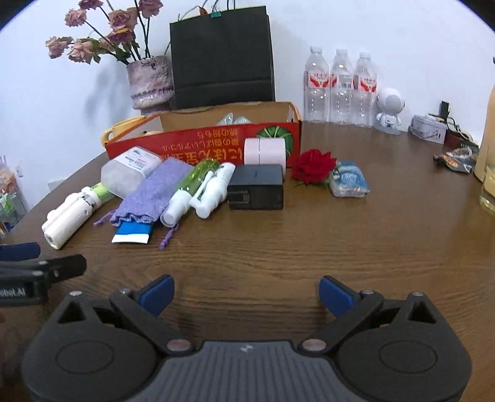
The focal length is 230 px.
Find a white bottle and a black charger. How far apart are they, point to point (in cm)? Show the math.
White bottle: at (213, 188), depth ≈ 24.1 cm
Black charger: at (256, 187), depth ≈ 22.9 cm
Offset across the image ≈ 4.5 cm
Depth offset = 24.1 - 22.9 = 1.2 cm
Total distance = √(offset across the image² + depth offset²) = √(4.5² + 1.2²) = 4.7 cm
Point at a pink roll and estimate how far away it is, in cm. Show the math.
Pixel: (264, 151)
Edge pixels: (243, 156), (286, 156)
Span in pixels = 286 - 243 = 43 px
Real span ≈ 5.0 cm
Distance = focal length × real span / span in pixels = 230 × 5.0 / 43 = 26.7 cm
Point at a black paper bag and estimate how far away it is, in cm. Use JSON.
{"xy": [221, 58], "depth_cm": 43.6}
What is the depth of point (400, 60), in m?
0.423
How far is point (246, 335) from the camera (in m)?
0.134
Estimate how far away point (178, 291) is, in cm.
16.6
